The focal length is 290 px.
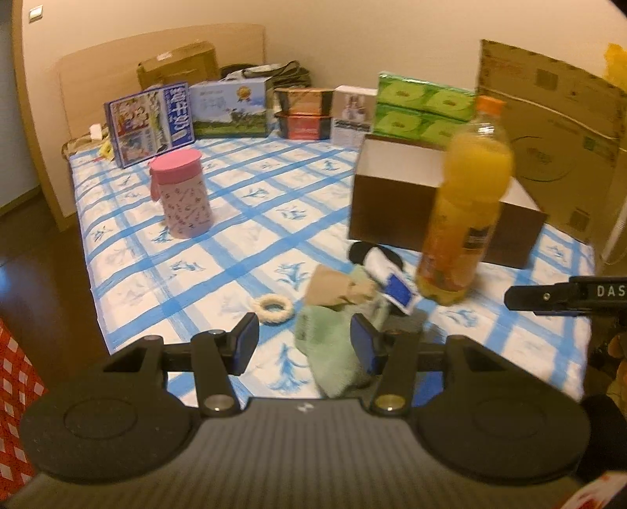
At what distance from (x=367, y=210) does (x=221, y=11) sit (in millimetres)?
1824

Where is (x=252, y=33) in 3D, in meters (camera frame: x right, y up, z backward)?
(-0.351, 1.449, -1.567)

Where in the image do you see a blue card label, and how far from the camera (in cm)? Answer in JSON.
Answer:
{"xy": [395, 289], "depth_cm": 32.4}

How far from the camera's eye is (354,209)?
1.479 ft

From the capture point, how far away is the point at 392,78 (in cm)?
65.5

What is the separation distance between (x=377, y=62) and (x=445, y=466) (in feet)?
5.116

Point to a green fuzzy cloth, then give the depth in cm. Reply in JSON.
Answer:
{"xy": [332, 353], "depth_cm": 25.1}

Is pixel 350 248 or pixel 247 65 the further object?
pixel 247 65

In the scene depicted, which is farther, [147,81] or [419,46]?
[147,81]

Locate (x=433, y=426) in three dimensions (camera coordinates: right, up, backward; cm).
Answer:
(2.7, -3.8, -4.8)

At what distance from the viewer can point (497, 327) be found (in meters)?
0.328

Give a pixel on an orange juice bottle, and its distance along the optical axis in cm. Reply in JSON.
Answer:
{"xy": [467, 204], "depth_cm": 29.4}

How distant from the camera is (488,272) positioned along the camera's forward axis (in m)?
0.418

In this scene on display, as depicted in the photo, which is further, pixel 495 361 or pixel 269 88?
pixel 269 88

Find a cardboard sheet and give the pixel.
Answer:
(556, 129)

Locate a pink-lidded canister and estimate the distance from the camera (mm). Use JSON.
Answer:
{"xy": [182, 191], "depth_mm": 436}

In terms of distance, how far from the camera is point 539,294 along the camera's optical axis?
16.2 centimetres

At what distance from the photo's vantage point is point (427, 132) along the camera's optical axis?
2.255 ft

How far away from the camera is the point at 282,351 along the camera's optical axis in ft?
1.037

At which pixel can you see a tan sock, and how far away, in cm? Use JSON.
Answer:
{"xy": [332, 289], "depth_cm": 33.9}

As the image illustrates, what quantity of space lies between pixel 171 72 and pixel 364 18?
102.5 centimetres

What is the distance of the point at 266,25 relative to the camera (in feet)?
5.165

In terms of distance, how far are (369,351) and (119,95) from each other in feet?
5.579
